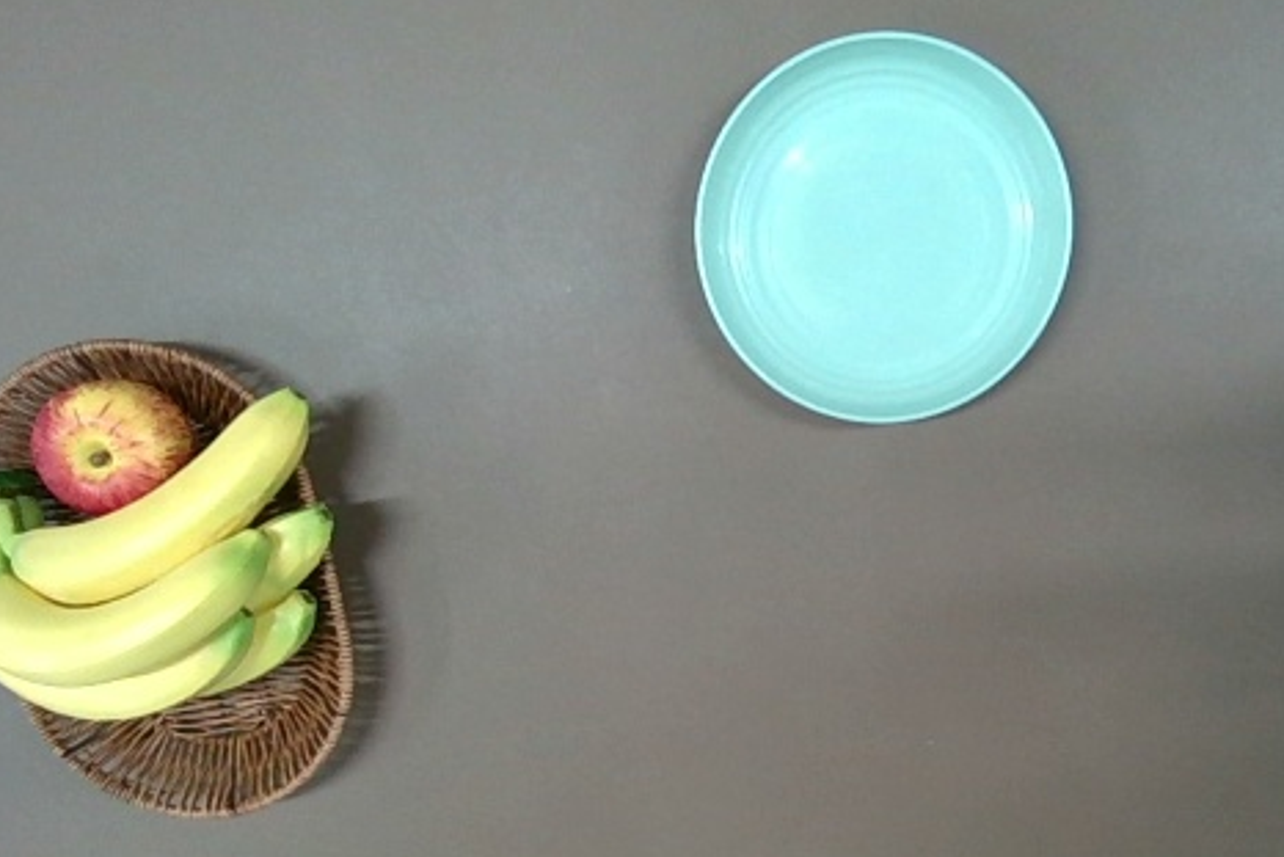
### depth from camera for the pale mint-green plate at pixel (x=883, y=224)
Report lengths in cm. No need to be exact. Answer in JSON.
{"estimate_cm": 58}

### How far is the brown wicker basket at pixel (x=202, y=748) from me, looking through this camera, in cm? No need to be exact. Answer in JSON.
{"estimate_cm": 64}

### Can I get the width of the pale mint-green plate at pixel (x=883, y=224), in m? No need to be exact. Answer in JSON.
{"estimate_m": 0.20}

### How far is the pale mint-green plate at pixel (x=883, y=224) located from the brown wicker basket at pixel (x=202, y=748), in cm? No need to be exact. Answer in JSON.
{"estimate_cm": 51}

